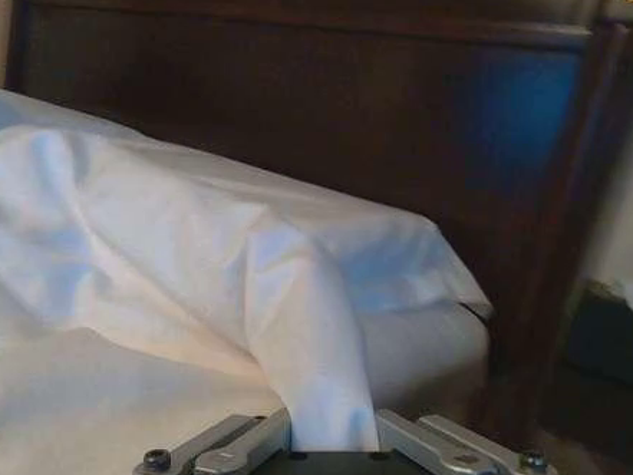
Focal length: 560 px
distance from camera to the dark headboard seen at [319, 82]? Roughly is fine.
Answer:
Maybe 111 cm.
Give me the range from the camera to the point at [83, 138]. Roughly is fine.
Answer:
Somewhere near 85 cm.
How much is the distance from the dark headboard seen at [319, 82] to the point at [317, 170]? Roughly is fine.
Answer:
About 17 cm.
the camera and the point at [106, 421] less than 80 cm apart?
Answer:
yes
